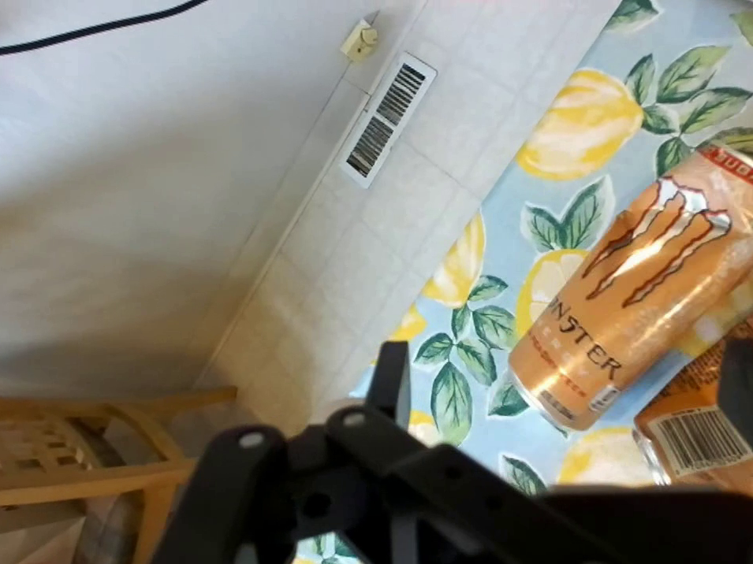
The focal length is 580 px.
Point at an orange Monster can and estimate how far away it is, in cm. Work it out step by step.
Location: (654, 292)
Opposite edges: (604, 236), (689, 324)
Size in pixels = sqrt((689 - 604)**2 + (324 - 236)**2) = 122 px
Physical size ~ 5.6 cm
Distance from the camera = focal length * physical size / size in pixels = 580 * 5.6 / 122 = 26.6 cm
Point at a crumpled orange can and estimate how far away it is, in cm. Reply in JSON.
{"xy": [701, 444], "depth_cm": 24.8}
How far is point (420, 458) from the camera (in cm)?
9.5
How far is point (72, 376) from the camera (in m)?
1.384
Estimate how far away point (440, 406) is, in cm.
37.3
